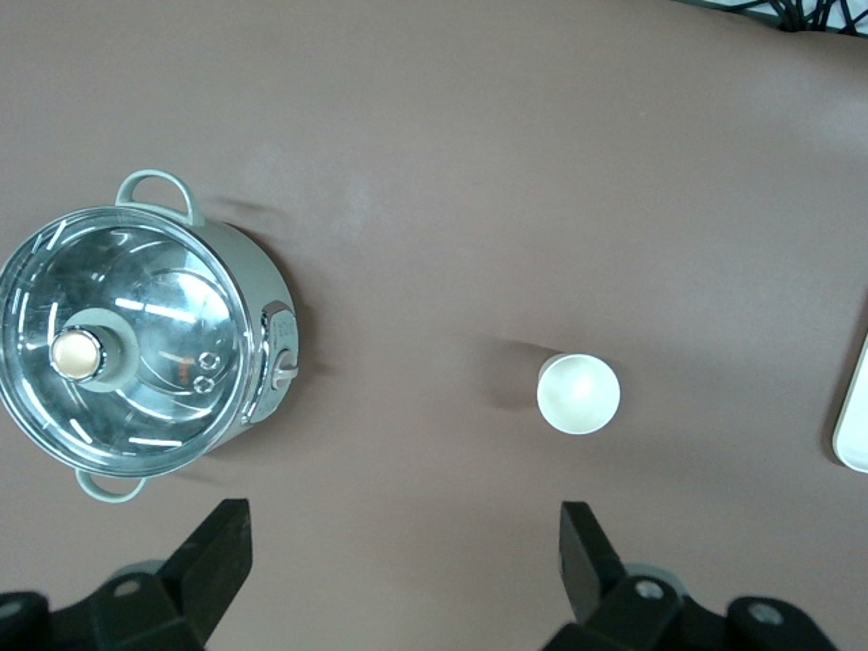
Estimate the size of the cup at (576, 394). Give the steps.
Physical size ≈ 7.6 cm
Opposite edges: (537, 394), (619, 394)
Apparent size = 619 - 537 = 82 px
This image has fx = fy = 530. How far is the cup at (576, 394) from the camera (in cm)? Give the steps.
Depth = focal length · physical size / apparent size = 530 · 7.6 / 82 = 49.1 cm
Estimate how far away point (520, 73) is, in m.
0.546
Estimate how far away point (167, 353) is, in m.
0.538
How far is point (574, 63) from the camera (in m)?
0.542
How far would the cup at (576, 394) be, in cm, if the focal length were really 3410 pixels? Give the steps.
Depth = focal length · physical size / apparent size = 3410 · 7.6 / 82 = 316.0 cm
